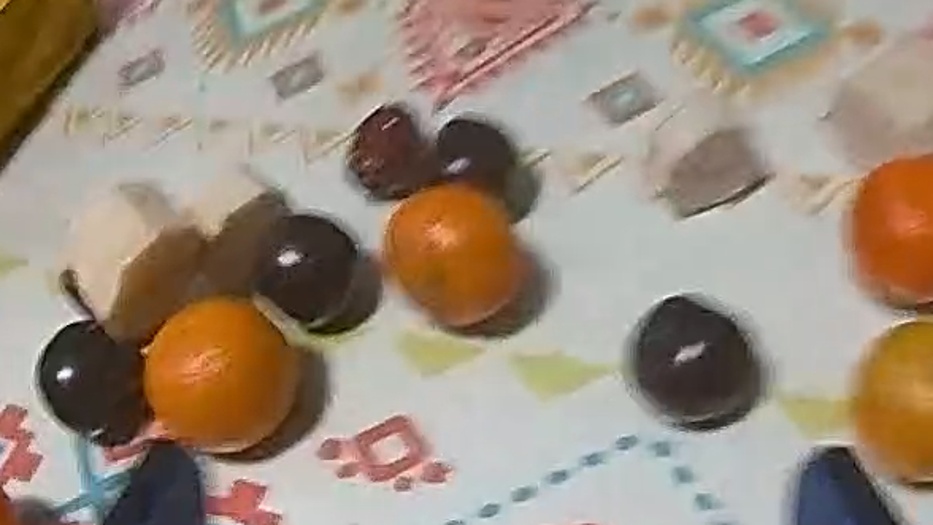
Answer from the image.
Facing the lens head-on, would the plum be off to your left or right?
Left.
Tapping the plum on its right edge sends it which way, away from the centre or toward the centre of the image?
Toward the centre.
